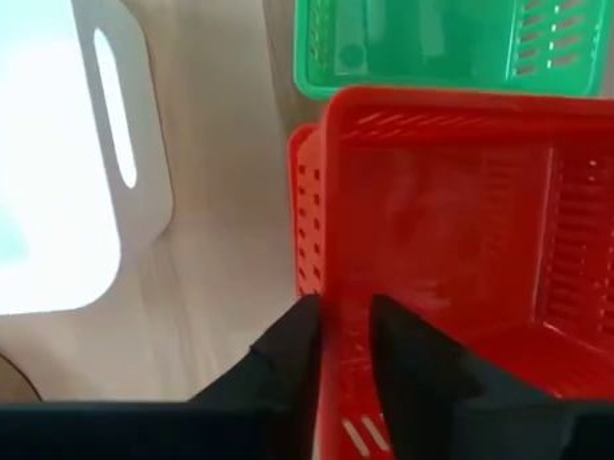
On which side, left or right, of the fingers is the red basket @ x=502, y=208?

right

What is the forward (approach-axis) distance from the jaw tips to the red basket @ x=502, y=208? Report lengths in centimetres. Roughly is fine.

7 centimetres

